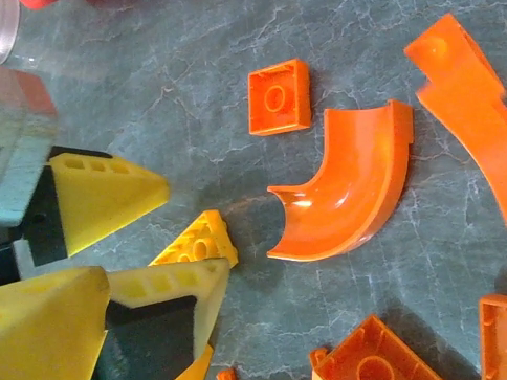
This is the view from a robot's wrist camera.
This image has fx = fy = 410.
- What's the image-vertical offset of the orange square near x=279, y=86 from the gripper's line in the wrist camera? Tell me briefly.
- About 0.6 cm up.
- How far forward must the end effector still travel before its fingertips come level with the curved orange lego near x=334, y=211? Tell me briefly.
- About 7.1 cm, forward only.
- How deep is the orange square near x=279, y=86 relative to the fingertips, in the gripper's pointing direction? Tell me briefly.
- Something like 11.9 cm.
- If the jaws kept going straight ahead, would they pass within 2 cm of the curved orange lego near x=334, y=211? Reply YES or NO.
- NO
- Which way to the orange square near x=279, y=86 from the tool tip, left or right? Tell me briefly.
- Left for the orange square near x=279, y=86.
